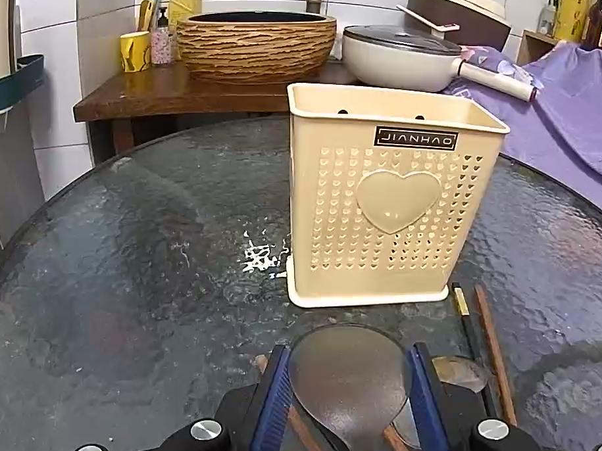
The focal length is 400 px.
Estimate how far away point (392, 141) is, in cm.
23.4
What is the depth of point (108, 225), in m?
0.363
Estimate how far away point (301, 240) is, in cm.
27.4
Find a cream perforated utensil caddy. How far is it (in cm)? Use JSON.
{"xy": [393, 196], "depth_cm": 25.9}
